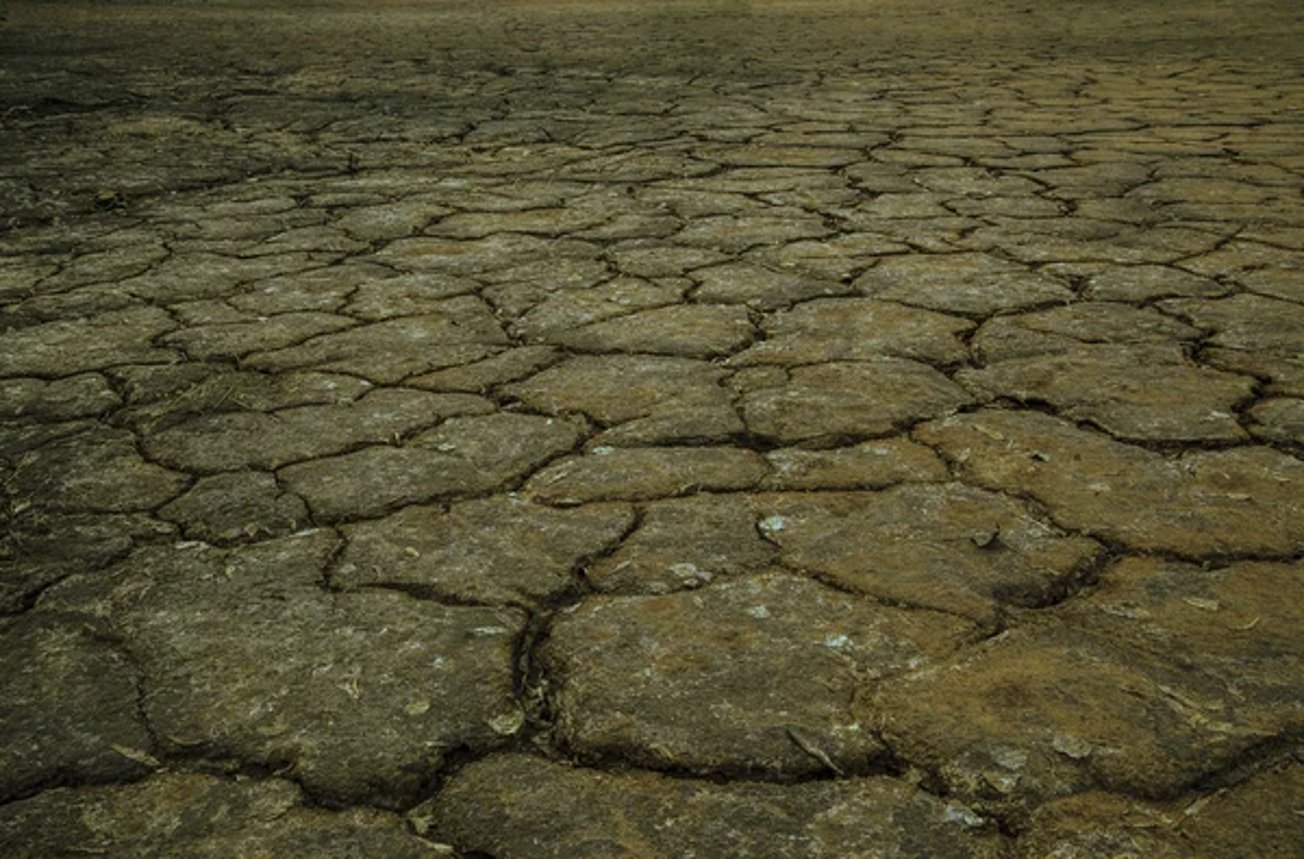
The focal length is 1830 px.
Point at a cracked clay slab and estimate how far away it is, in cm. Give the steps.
Pixel: (305, 666)
Opposite edges: (44, 596), (518, 723)
Span in the image = sqrt((518 - 44)**2 + (723 - 596)**2) = 491 px
Real span ~ 45.0 cm
Depth = focal length * real span / span in the image = 1830 * 45.0 / 491 = 167.7 cm
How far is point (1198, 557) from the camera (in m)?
1.84
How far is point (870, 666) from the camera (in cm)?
166.7
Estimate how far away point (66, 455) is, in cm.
214.7
